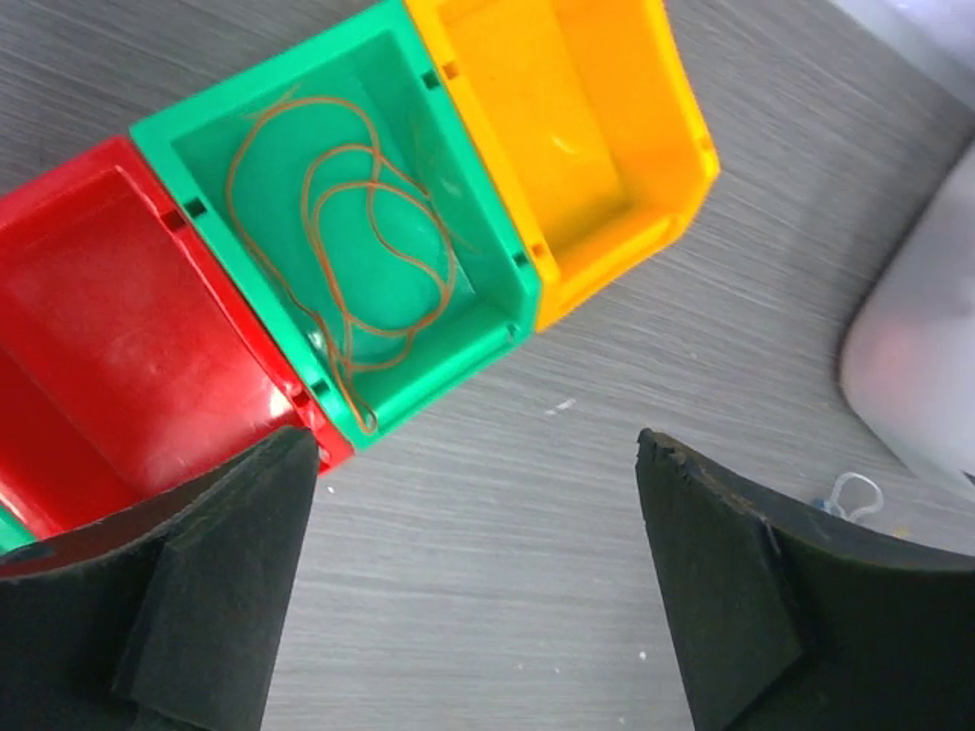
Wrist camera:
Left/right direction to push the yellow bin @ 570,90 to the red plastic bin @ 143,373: left.
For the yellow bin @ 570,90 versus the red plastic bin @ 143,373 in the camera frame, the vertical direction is up.
